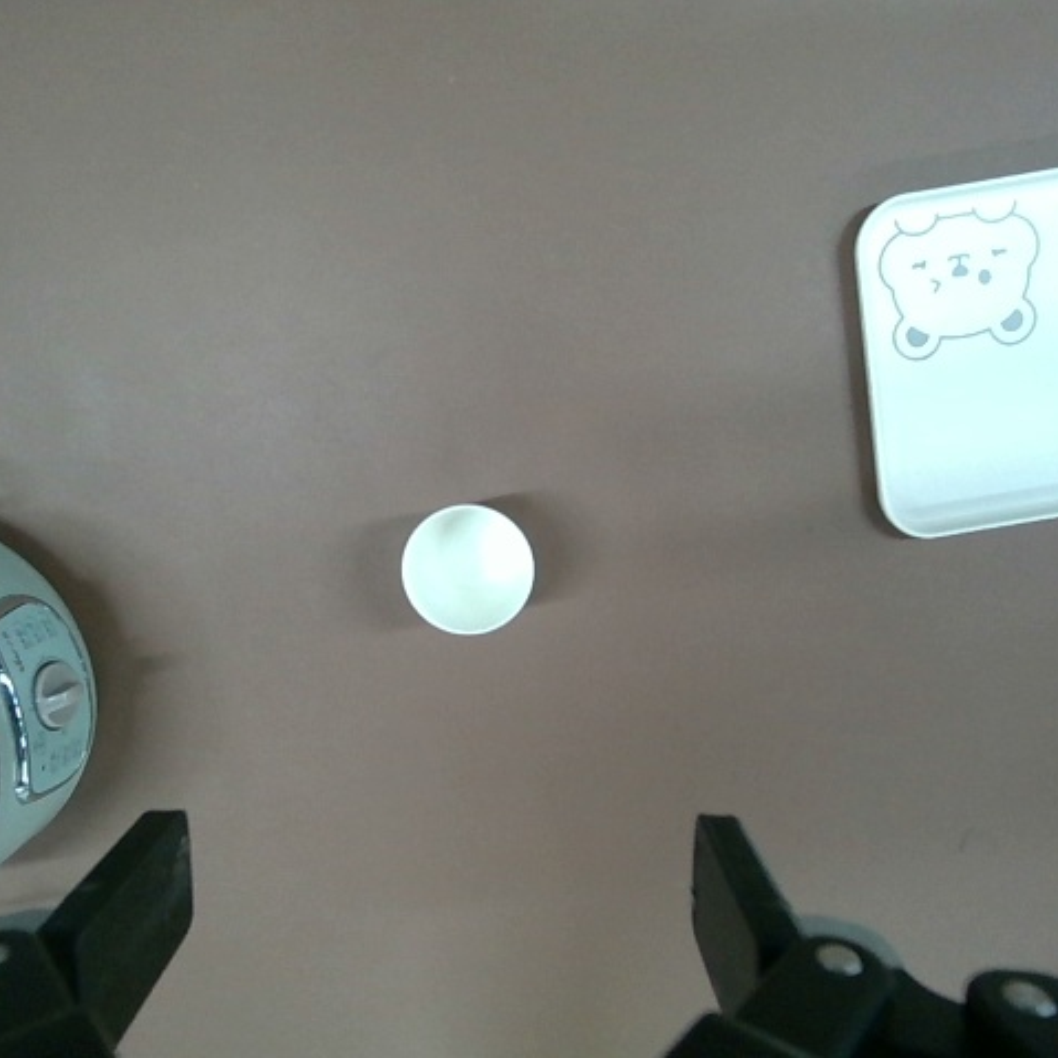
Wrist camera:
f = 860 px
the white cup at pixel x=467, y=570 width	0.076 m
the tray at pixel x=1030, y=297 camera depth	0.551 m
the white cup at pixel x=467, y=570 camera range	0.500 m
